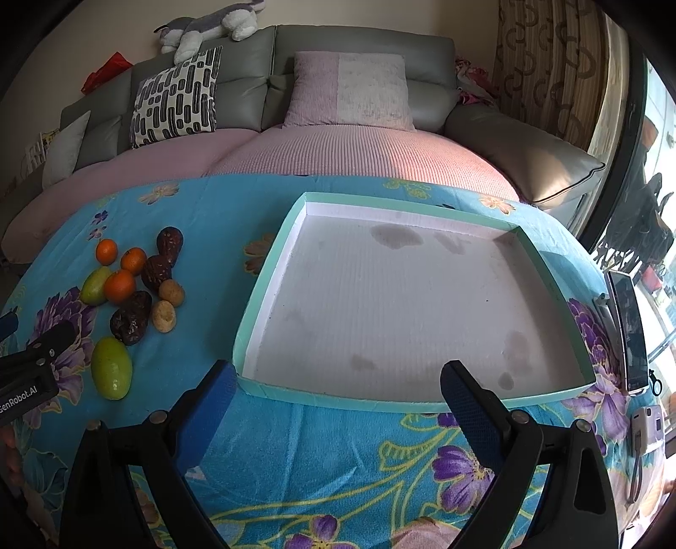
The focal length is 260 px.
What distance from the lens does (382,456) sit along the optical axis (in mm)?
136

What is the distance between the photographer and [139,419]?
13.3 centimetres

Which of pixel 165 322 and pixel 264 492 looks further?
pixel 165 322

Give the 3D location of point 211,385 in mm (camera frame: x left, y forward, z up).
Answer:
(46, 82, -35)

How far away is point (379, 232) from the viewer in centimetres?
29.3

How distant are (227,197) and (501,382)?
0.41 m

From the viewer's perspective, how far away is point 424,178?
46.2 cm

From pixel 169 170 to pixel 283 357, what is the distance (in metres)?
0.58

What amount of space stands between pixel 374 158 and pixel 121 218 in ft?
1.62

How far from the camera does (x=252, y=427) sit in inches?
5.73

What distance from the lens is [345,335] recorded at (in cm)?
19.7

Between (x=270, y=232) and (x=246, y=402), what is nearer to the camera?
(x=246, y=402)

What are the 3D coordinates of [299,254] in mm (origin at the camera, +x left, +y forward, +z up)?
(37, 259, 36)

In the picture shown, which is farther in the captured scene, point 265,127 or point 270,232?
point 265,127

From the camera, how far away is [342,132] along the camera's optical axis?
58.2 cm

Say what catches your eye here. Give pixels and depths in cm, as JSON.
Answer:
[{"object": "shallow teal-edged tray", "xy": [271, 270], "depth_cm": 21.1}]

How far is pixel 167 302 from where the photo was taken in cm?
19.0

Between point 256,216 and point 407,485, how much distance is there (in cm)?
32.4
